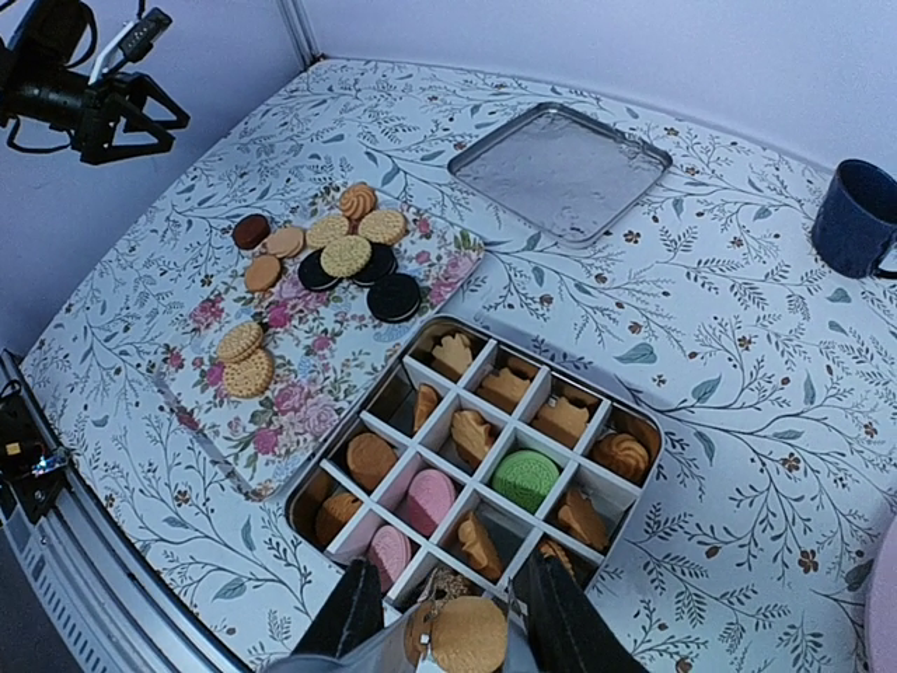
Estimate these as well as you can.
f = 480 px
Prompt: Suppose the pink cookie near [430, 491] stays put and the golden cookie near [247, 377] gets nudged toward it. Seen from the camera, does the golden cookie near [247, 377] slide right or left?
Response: Right

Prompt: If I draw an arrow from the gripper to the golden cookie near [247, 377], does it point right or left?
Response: Left

